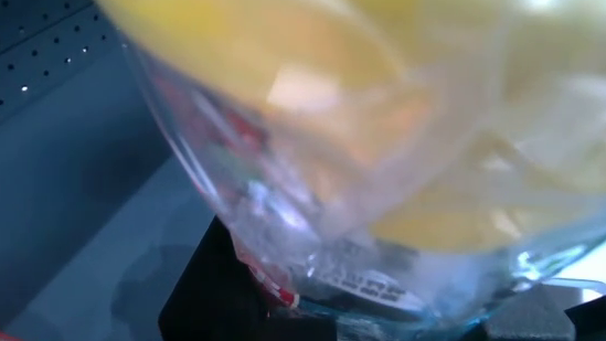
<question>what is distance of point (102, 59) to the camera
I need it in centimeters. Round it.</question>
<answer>41</answer>
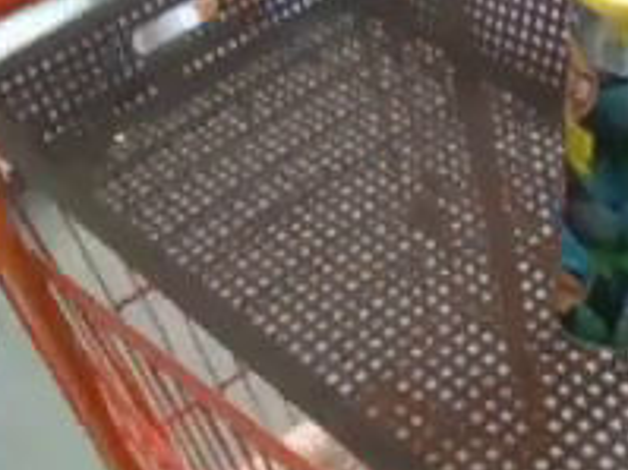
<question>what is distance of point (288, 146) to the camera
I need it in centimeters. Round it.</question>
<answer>69</answer>
